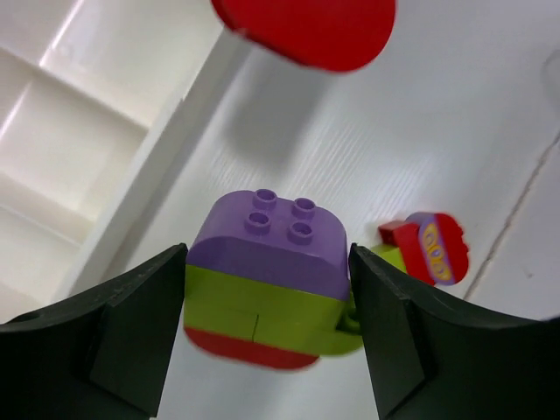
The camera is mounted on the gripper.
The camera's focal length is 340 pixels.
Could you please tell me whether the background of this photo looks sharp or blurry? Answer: Somewhat blurry
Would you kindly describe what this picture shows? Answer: A black two-fingered gripper is around a stack of purple, green and red toy blocks above a pale surface, with more colourful pieces and a white compartmented tray nearby.
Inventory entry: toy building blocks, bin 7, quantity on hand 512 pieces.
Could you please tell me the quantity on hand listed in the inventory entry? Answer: 512 pieces
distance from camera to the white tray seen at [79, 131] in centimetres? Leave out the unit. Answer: 27.2
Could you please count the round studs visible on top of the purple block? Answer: There are four round studs on top of the purple block.
